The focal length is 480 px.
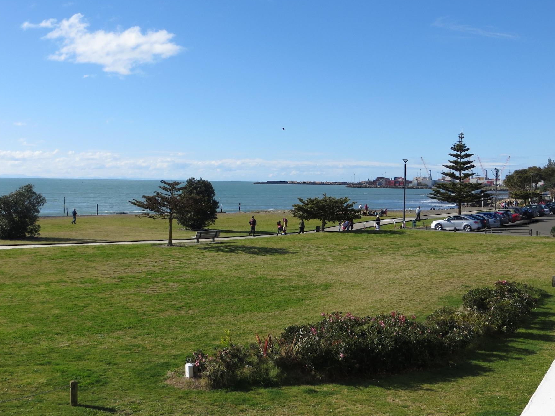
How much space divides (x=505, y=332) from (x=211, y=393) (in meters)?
7.91

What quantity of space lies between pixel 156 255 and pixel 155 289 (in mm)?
5951

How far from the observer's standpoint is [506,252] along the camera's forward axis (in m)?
26.5

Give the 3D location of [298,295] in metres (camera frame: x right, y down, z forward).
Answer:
(0.76, 3.12, 17.27)

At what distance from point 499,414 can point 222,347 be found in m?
5.94

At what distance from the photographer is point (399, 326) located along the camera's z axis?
10.5 m

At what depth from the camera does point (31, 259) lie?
20598 millimetres

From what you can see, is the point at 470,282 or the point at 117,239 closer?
the point at 470,282

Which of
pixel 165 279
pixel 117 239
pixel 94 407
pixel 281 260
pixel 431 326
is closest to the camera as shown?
pixel 94 407

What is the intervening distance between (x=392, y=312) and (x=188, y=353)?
195 inches

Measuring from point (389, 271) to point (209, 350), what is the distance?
12249 millimetres

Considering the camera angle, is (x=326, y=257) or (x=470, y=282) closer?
(x=470, y=282)

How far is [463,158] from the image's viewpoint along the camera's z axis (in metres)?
59.3

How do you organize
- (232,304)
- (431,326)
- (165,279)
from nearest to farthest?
(431,326) < (232,304) < (165,279)

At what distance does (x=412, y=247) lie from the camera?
28219 millimetres

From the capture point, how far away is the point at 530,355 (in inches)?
417

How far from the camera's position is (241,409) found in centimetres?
783

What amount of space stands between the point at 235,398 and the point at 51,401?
309 centimetres

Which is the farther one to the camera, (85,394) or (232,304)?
(232,304)

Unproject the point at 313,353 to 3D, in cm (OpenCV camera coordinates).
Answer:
(70, 285, 950)

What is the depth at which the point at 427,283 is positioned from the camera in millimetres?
18975

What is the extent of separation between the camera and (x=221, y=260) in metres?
22.8

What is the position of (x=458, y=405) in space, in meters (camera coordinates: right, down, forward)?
(2.90, 3.16, 7.83)
